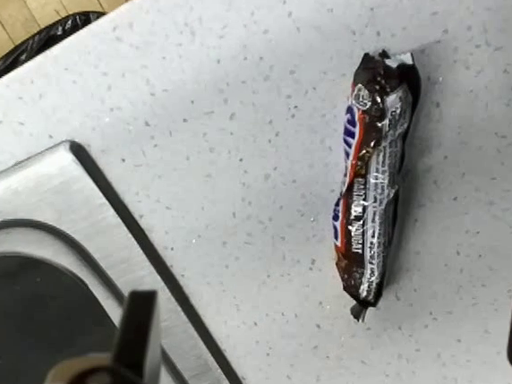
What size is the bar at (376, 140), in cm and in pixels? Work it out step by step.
Physical size ≈ 12.1 cm
Edges: (349, 295), (391, 55)
Apparent size = √((391 - 349)² + (295 - 55)²) = 244 px
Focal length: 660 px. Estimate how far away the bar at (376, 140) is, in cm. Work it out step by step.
Distance = focal length × physical size / apparent size = 660 × 12.1 / 244 = 32.7 cm
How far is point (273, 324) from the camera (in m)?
0.384
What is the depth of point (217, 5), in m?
0.318
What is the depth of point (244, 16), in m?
0.319
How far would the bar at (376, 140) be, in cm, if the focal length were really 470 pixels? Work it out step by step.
Distance = focal length × physical size / apparent size = 470 × 12.1 / 244 = 23.3 cm
